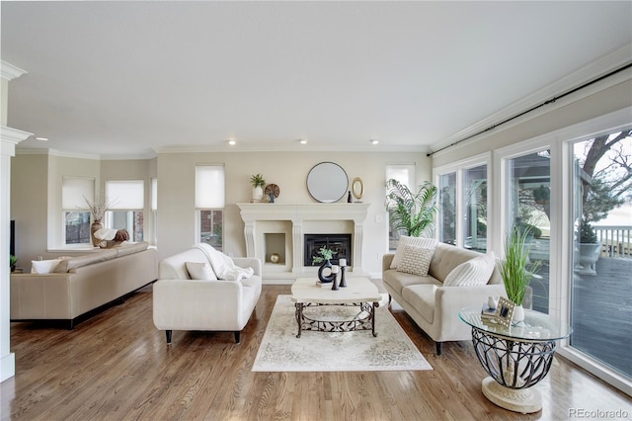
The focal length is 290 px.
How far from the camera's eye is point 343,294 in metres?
3.19

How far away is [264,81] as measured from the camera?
8.99 feet

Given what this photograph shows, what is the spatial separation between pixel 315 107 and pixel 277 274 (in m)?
3.28

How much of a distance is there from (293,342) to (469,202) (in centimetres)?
340

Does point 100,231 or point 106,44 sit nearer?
point 106,44

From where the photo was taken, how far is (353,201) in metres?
5.68

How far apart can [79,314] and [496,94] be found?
5.26 meters

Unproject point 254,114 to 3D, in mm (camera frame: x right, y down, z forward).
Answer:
(-783, -1221, 3730)

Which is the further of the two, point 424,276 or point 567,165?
point 424,276

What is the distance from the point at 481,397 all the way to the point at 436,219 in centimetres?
386

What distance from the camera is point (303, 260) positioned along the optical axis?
5734mm

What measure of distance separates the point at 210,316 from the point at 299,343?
93 centimetres

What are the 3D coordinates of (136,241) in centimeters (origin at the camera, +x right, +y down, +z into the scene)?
(-397, 69, 652)

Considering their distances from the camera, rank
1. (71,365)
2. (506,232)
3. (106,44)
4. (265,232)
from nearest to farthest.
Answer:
1. (106,44)
2. (71,365)
3. (506,232)
4. (265,232)

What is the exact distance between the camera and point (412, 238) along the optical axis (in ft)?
14.2

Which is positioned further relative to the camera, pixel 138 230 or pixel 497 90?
pixel 138 230

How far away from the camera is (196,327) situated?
9.61ft

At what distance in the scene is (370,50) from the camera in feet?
7.22

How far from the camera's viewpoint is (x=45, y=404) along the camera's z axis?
6.84 ft

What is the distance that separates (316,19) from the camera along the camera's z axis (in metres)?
1.83

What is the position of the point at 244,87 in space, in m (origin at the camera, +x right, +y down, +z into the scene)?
(-0.70, -1.21, 2.89)

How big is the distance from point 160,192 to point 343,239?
12.1ft

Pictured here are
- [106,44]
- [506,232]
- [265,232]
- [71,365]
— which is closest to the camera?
[106,44]
